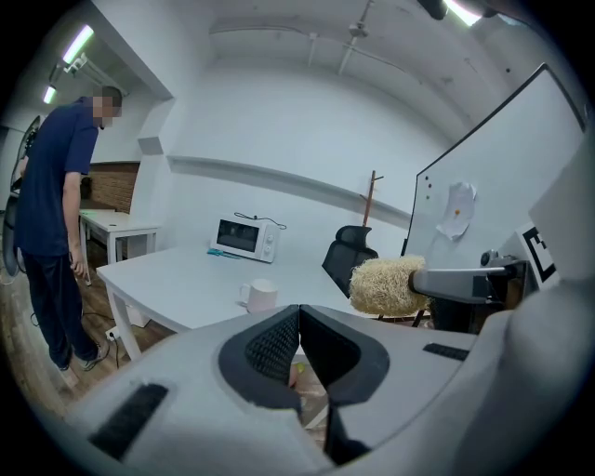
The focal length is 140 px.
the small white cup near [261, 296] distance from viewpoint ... 36 centimetres
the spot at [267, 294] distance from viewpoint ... 36 centimetres
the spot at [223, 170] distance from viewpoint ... 123 centimetres
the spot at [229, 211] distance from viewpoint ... 127 centimetres
